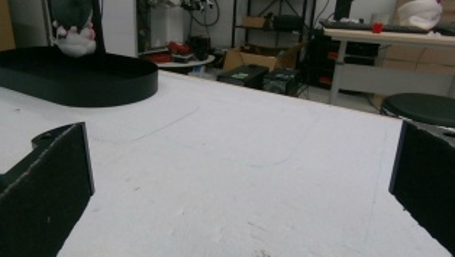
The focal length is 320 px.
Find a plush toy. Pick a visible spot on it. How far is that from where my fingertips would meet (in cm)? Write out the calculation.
Where the fingertips would meet: pixel (231, 145), depth ≈ 11.2 cm
Plush toy: pixel (71, 2), depth ≈ 45.9 cm
Forward = object depth - fingertip depth = 45.9 - 11.2 = 34.7 cm
Right of the fingertips ≈ -20.7 cm
Down from the fingertips ≈ -18.4 cm
Distance = sqrt(forward^2 + right^2 + down^2) = sqrt(34.7^2 + (-20.7)^2 + (-18.4)^2) = 44.4 cm
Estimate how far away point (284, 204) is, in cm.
21.6
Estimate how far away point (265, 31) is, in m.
3.041
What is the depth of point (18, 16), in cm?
215.1
